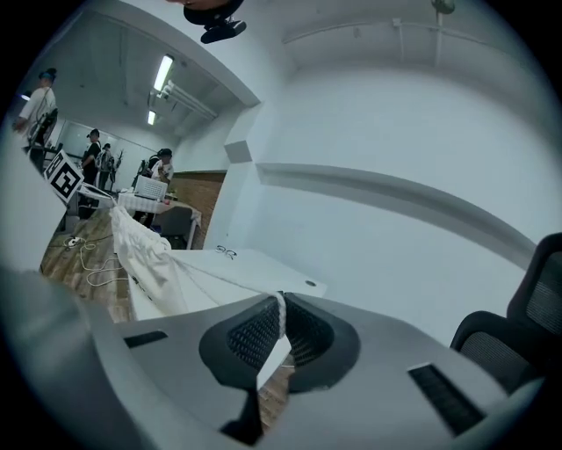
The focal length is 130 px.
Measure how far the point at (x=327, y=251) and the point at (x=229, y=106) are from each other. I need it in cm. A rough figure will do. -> The distance is about 324 cm.
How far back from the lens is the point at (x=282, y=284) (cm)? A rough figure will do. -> Roughly 61 cm from the viewpoint.
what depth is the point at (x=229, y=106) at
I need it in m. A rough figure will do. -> Maybe 2.11 m.
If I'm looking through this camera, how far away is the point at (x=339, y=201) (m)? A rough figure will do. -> About 0.90 m from the camera.
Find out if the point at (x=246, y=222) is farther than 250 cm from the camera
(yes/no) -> no
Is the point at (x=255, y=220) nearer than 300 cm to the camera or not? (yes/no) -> yes
